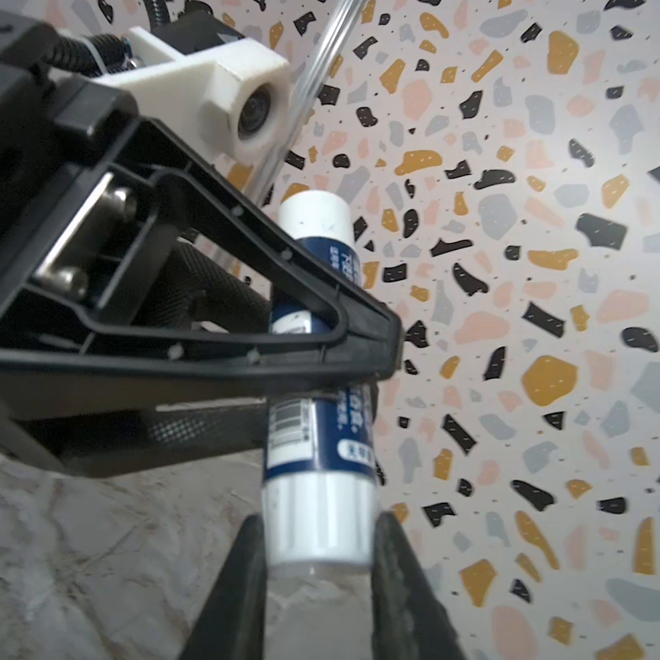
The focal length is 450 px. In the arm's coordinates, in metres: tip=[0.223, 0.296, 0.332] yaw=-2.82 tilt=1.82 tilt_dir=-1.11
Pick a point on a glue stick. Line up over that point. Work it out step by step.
Glue stick: pixel (317, 438)
Spot straight below the gripper: (315, 536)
Offset right in the image ~ -0.010 m
Offset up in the image ~ 0.002 m
Image right, in the arm's axes = (cos(yaw), sin(yaw)) = (cos(-2.82), sin(-2.82)) = (-0.949, -0.316)
Image up, in the arm's axes = (-sin(yaw), cos(yaw)) = (0.316, -0.949)
Move = offset right * image right + offset up * image up = -0.010 * (-0.949, -0.316) + 0.002 * (0.316, -0.949) = (0.010, 0.001) m
New position = tip + move = (0.223, 0.296) + (0.010, 0.001) = (0.233, 0.297) m
Distance to move = sqrt(0.010**2 + 0.001**2) = 0.010 m
Lined up before the move (within 0.02 m)? 0.010 < 0.02, so yes
